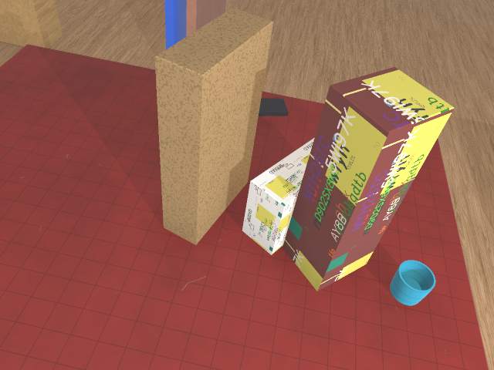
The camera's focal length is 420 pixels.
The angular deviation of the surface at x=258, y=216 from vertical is 0°.
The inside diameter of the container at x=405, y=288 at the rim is 31 millimetres.
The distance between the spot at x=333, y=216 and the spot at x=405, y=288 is 113 millimetres.
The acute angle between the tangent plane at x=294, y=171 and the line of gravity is 90°.
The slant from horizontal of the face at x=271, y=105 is 0°.
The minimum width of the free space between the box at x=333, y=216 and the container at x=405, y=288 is 27 millimetres.
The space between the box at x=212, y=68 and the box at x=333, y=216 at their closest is 74 millimetres.
